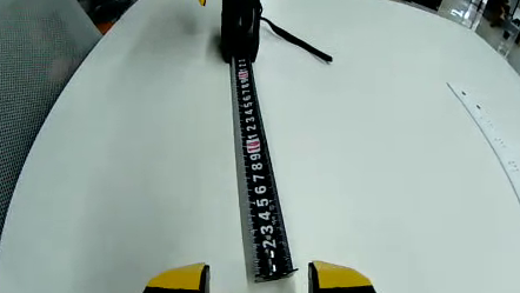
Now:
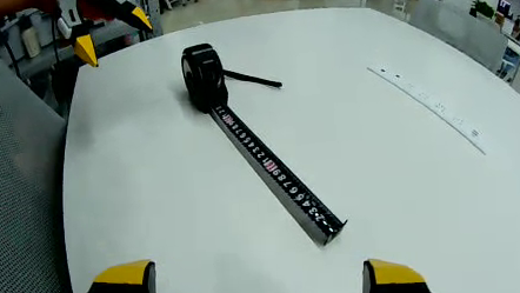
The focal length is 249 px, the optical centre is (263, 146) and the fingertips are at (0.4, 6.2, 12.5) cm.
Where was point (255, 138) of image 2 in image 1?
[257, 105]
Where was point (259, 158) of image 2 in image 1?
[247, 131]
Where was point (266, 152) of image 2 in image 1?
[258, 126]
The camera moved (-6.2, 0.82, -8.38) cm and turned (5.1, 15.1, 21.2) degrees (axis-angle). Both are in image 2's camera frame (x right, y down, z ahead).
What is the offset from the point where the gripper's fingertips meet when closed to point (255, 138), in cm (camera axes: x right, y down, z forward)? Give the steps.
Same point in image 1: (257, 105)
Lens distortion: small
With the camera's turn undone = (257, 105) rotated by (-5.1, -15.1, -21.2) degrees = (180, 143)
Disparity in x = 180 - 255 = -75 px
Pixels from centre = 180 - 263 = -83 px
Depth = (focal length × move right - pixels from centre × move ahead) / disparity = (249 × (-6.2) - (-83) × (-8.38)) / (-75) = (-1543.8 - 695.54) / (-75) = -2239.34 / (-75) = 29.9 cm
Right of the camera = (x - centre x) × depth / focal length = (255 - 263) × 29.9 / 249 = -1.0 cm
Down from the camera = (y - centre y) × depth / focal length = (138 - 146) × 29.9 / 249 = -1.0 cm
From the fingertips = (right, down, depth) - fingertips = (-1.0, -1.0, 29.9) - (0.4, 6.2, 12.5) = (-1.4, -7.2, 17.4) cm
Between the fingers? no
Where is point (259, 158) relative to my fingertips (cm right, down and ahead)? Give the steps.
Same point in image 1: (247, 131)
Lens distortion: small
With the camera's turn undone = (247, 131) rotated by (-5.1, -15.1, -21.2) degrees = (179, 172)
Disparity in x = 179 - 259 = -80 px
Pixels from centre = 179 - 263 = -84 px
Depth = (focal length × move right - pixels from centre × move ahead) / disparity = (249 × (-6.2) - (-84) × (-8.38)) / (-80) = (-1543.8 - 703.92) / (-80) = -2247.72 / (-80) = 28.1 cm
Right of the camera = (x - centre x) × depth / focal length = (259 - 263) × 28.1 / 249 = -0.5 cm
Down from the camera = (y - centre y) × depth / focal length = (158 - 146) × 28.1 / 249 = 1.4 cm
From the fingertips = (right, down, depth) - fingertips = (-0.5, 1.4, 28.1) - (0.4, 6.2, 12.5) = (-0.9, -4.8, 15.6) cm
Between the fingers? no
